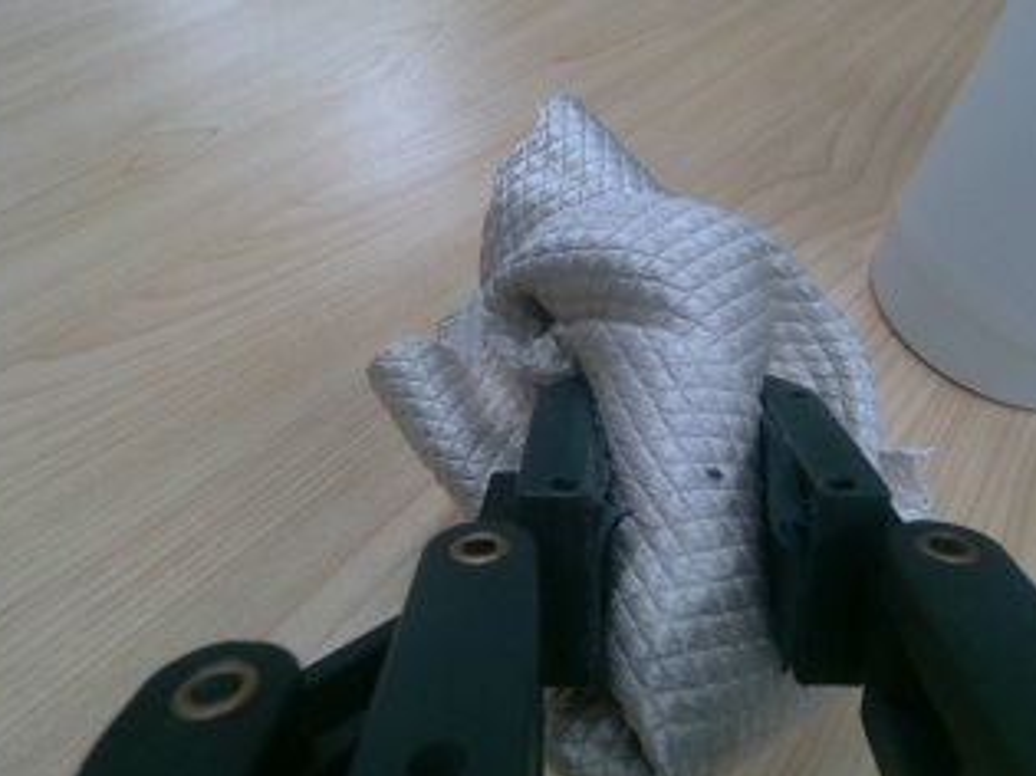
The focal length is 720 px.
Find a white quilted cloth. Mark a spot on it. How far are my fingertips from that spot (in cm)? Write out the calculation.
Where the fingertips would meet: at (659, 442), depth ≈ 11.4 cm
White quilted cloth: at (642, 287), depth ≈ 9.3 cm
Ahead = object depth − fingertip depth = 9.3 − 11.4 = -2.1 cm
Right of the fingertips ≈ -0.4 cm
Down from the fingertips ≈ -2.1 cm
Total distance = √(ahead² + right² + down²) = √((-2.1)² + (-0.4)² + (-2.1)²) = 3.0 cm
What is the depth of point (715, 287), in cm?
9.5
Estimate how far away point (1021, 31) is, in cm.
15.0
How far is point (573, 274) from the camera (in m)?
0.096
